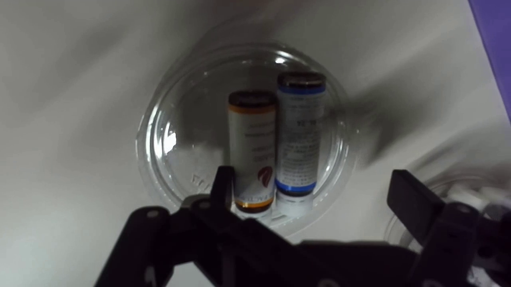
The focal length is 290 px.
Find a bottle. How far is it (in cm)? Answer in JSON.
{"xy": [302, 85], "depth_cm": 13.7}
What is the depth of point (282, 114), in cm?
14.7
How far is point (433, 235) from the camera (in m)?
0.092
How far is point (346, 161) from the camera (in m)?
0.185
